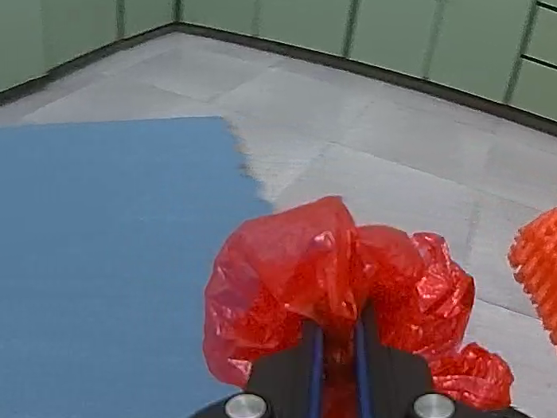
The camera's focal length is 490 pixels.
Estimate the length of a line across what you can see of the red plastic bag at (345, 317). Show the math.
Real span ≈ 7.6 cm
Opposite edges: (204, 349), (473, 289)
Apparent span = sqrt((473 - 204)^2 + (349 - 289)^2) = 276 px
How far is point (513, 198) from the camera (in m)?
1.452
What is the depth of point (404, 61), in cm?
205.4
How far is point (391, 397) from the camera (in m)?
0.081
